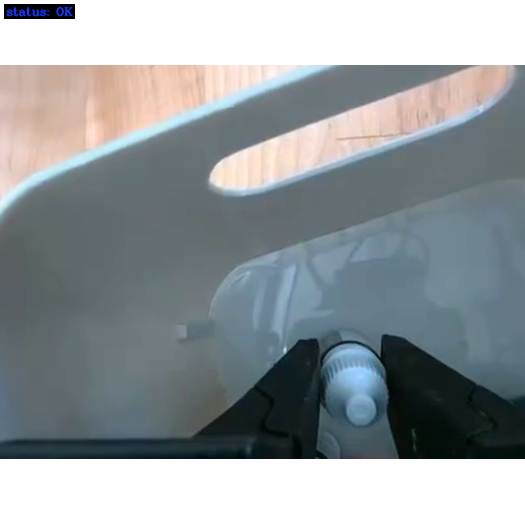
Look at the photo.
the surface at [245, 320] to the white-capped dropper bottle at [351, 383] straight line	2 inches
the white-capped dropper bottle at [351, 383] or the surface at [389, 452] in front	the white-capped dropper bottle at [351, 383]
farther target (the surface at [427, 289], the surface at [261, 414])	the surface at [427, 289]
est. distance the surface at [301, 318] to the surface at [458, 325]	2 inches
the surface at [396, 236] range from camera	5 inches
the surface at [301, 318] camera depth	5 inches
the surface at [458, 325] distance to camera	4 inches
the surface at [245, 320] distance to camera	5 inches
